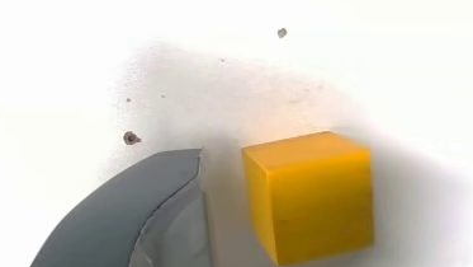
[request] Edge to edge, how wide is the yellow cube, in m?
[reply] 0.050 m
